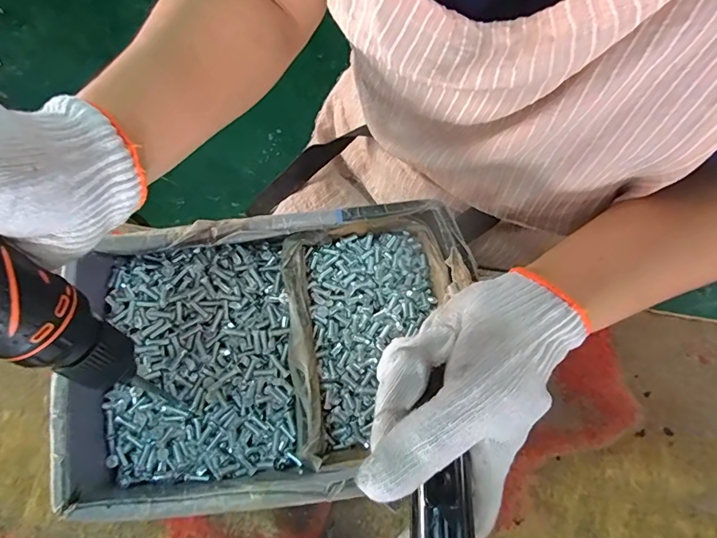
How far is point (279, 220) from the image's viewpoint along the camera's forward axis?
30.6cm

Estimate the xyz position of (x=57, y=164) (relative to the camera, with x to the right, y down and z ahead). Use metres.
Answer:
(-0.118, -0.041, 0.175)

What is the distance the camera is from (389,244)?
0.322m

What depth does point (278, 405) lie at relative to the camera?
30.5cm

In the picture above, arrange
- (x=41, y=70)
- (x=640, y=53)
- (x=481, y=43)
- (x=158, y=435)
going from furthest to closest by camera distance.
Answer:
(x=41, y=70) > (x=158, y=435) > (x=481, y=43) > (x=640, y=53)

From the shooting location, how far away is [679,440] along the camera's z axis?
0.314 metres

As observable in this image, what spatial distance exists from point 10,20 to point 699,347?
183.2 cm

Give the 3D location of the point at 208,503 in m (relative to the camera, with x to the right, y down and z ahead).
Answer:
(-0.084, 0.132, 0.252)

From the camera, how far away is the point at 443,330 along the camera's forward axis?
240mm

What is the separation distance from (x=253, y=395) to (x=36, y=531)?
0.174 metres

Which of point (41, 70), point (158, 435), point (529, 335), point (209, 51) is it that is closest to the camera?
point (529, 335)

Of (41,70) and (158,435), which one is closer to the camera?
(158,435)

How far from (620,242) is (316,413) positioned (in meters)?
0.208

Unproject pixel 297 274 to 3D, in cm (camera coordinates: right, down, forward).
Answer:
(-4.2, 0.4, 31.1)

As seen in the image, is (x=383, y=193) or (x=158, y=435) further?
(x=383, y=193)

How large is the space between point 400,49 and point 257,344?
0.206m

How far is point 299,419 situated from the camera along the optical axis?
295 mm

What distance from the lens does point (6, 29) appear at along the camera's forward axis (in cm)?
134.1

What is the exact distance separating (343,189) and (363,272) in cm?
14.9

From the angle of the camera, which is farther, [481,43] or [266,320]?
[266,320]

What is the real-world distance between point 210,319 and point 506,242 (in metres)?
0.240

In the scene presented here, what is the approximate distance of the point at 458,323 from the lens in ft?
0.815

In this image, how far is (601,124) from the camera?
0.219 metres
